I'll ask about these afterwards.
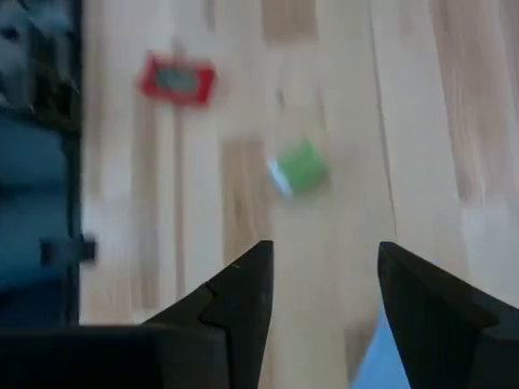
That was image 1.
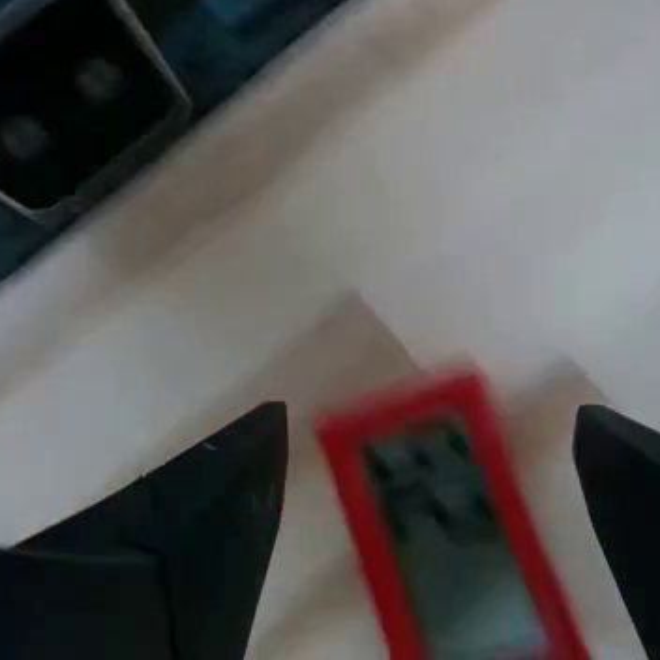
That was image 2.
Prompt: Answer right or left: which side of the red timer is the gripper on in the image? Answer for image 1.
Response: Right

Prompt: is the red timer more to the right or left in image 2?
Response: Right

